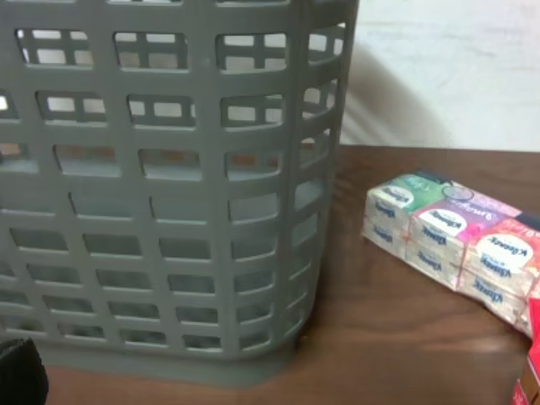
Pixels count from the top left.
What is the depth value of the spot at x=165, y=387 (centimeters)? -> 29.7cm
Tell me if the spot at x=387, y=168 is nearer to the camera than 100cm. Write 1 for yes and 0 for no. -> 1
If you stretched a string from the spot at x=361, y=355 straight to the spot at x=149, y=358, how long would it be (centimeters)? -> 13.6cm
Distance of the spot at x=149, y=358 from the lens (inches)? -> 11.3in
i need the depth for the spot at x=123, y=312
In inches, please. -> 10.2in
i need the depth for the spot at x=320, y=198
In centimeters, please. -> 23.5cm
